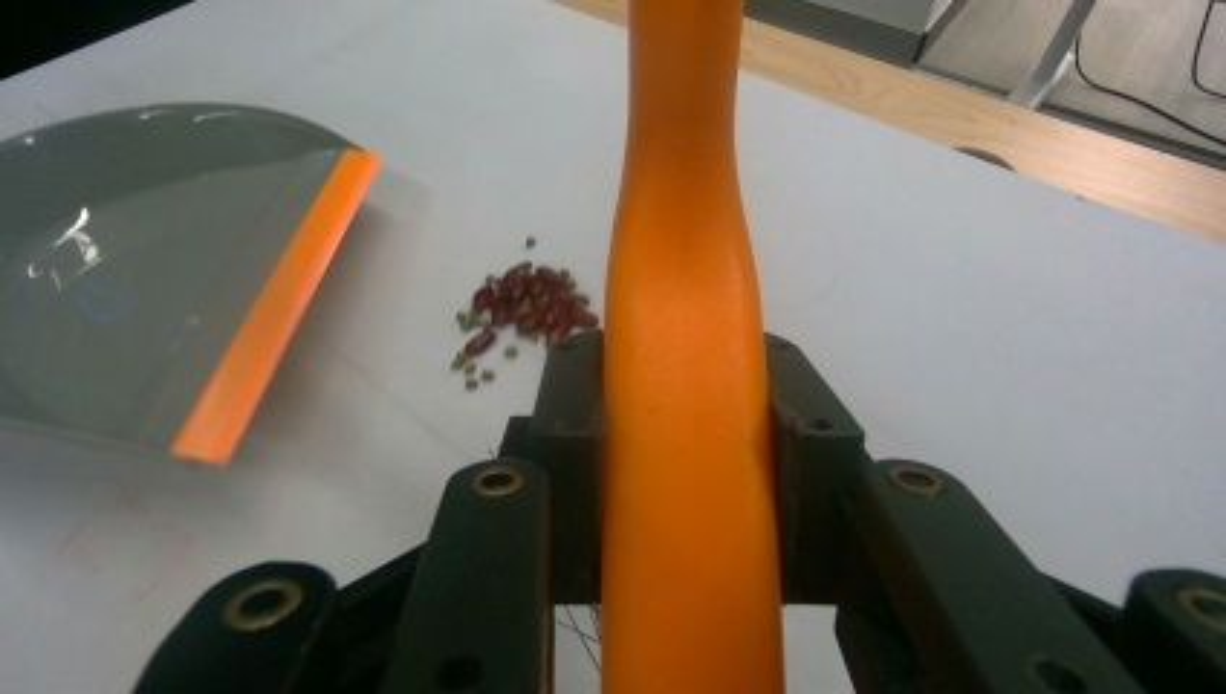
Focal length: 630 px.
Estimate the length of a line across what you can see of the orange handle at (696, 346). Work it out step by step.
Real span: about 2.3 cm
Opposite edges: (605, 346), (761, 346)
Apparent span = 761 - 605 = 156 px
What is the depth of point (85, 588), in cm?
21.8
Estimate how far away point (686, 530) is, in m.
0.076
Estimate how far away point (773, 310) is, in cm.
28.5
